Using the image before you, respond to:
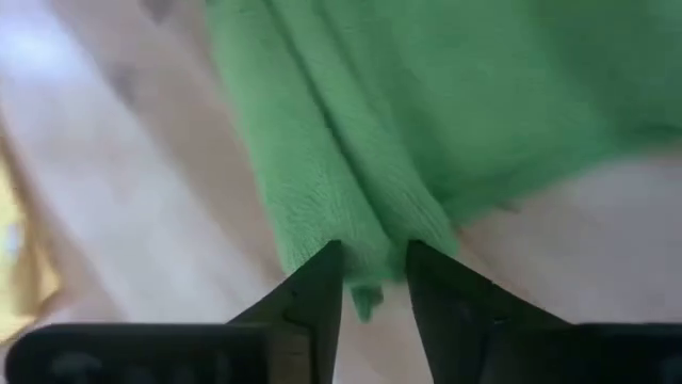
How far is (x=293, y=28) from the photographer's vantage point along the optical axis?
0.130m

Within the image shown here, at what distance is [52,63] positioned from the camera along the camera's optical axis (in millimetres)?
200

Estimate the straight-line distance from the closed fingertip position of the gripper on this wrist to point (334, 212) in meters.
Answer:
0.025

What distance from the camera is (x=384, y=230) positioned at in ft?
0.401

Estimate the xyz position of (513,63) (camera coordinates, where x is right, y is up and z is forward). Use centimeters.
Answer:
(5.3, 4.0, 10.5)

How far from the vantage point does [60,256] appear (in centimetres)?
21.1

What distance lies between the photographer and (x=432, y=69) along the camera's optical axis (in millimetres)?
115

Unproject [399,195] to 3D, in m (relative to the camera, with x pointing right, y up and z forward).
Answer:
(0.020, -0.001, 0.118)

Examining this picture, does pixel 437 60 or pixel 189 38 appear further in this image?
pixel 189 38

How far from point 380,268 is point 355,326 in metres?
0.029

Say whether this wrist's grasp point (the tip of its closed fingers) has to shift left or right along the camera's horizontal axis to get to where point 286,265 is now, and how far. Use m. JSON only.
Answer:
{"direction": "left", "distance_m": 0.032}

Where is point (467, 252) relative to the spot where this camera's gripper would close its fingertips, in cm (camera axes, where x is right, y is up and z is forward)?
(3.2, -0.1, 0.6)

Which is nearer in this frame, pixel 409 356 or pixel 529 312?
pixel 529 312

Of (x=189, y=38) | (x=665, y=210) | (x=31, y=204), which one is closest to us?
(x=665, y=210)

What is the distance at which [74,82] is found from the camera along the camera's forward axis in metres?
0.194

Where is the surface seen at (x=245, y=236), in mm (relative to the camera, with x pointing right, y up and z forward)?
(-41, -19, 151)

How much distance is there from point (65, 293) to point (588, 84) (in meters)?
0.283

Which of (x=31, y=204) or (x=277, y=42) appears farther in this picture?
(x=31, y=204)

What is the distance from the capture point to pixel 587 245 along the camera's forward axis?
10.2cm

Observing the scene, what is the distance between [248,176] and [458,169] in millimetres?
85

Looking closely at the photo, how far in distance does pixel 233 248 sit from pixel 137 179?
2.73 inches

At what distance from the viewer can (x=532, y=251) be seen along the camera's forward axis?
4.25 inches

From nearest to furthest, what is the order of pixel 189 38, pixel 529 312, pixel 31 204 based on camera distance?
1. pixel 529 312
2. pixel 189 38
3. pixel 31 204

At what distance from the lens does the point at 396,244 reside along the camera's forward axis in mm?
121

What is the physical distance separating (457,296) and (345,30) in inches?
3.87

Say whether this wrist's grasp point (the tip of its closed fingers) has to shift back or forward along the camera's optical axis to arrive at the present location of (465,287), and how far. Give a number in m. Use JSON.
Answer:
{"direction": "back", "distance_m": 0.037}

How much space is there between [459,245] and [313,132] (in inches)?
2.57
